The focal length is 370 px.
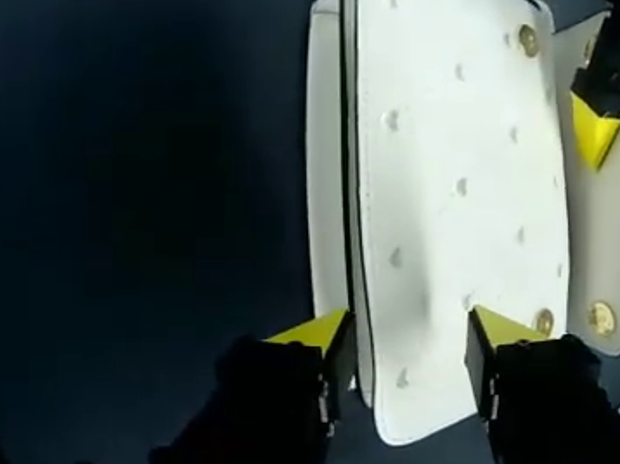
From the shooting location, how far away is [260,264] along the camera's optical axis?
0.528 feet

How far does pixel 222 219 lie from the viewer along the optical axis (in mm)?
154

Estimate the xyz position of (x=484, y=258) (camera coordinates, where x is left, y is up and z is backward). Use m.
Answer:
(-0.069, -0.012, -0.137)

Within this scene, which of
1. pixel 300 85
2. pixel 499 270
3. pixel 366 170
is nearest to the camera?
pixel 366 170

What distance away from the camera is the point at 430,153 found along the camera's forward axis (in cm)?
12.5

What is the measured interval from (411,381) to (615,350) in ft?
0.365

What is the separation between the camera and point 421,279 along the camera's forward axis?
12.6 centimetres

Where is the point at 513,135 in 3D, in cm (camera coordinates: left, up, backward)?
(-9.0, 4.2, -14.2)

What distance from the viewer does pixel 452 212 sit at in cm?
13.0

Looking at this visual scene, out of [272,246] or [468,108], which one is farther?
[272,246]

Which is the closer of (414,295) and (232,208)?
(414,295)

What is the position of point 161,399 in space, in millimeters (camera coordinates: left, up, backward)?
(71, -76, -146)

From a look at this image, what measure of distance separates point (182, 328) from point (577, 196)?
0.211 m

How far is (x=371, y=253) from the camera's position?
11.9cm

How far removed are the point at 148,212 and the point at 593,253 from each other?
0.710 ft

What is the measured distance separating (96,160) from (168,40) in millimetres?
59

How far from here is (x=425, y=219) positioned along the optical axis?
0.413ft

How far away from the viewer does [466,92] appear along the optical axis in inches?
5.12

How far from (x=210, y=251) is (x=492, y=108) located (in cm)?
13.6

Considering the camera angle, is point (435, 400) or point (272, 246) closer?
point (435, 400)

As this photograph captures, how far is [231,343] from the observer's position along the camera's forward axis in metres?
0.157

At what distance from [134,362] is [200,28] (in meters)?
0.147

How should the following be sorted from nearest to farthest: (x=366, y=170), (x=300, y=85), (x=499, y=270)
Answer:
(x=366, y=170) < (x=499, y=270) < (x=300, y=85)
